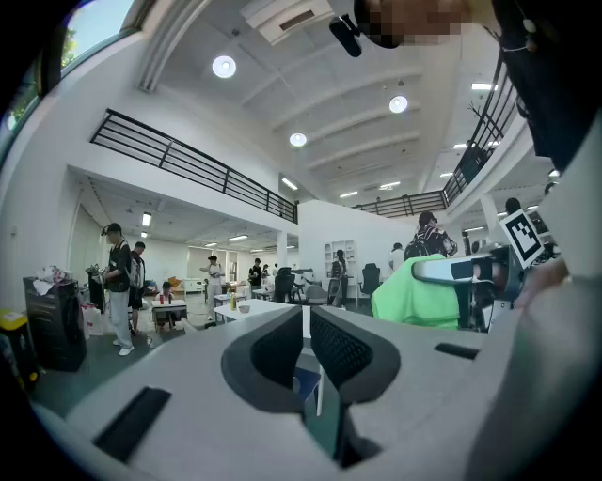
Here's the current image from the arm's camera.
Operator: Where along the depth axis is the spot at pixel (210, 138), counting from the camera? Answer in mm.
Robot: 2672 mm
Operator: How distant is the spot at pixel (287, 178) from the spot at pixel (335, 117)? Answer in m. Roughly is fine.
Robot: 3.04 m
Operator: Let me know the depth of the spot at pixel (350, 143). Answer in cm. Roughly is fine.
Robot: 494 cm
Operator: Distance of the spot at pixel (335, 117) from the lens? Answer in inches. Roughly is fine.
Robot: 155 in
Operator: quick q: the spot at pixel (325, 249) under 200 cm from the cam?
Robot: No
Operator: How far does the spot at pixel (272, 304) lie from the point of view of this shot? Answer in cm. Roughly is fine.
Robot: 145 cm
